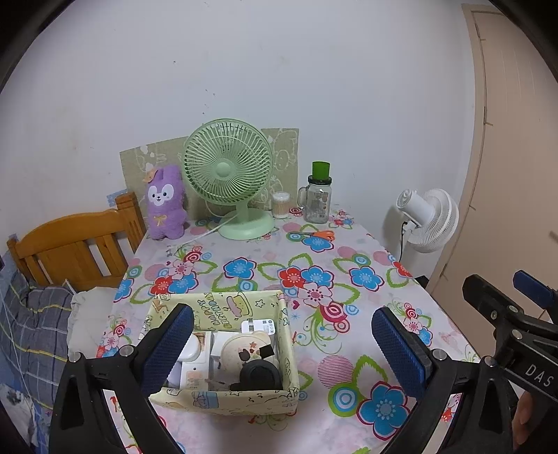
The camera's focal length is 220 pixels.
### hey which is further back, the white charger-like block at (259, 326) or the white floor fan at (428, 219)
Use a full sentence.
Of the pair the white charger-like block at (259, 326) and the white floor fan at (428, 219), the one farther out is the white floor fan.

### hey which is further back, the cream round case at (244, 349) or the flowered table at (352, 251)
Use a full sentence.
Of the pair the cream round case at (244, 349) and the flowered table at (352, 251), the one farther out is the flowered table.

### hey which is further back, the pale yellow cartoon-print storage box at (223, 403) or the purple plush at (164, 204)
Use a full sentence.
Of the pair the pale yellow cartoon-print storage box at (223, 403) and the purple plush at (164, 204), the one farther out is the purple plush.

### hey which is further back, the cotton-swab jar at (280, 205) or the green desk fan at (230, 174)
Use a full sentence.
Of the pair the cotton-swab jar at (280, 205) and the green desk fan at (230, 174), the one farther out is the cotton-swab jar.

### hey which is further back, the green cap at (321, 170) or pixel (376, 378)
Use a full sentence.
Of the pair the green cap at (321, 170) and pixel (376, 378), the one farther out is the green cap at (321, 170).

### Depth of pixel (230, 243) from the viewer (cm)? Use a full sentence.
The camera is separated from pixel (230, 243) by 58 centimeters.

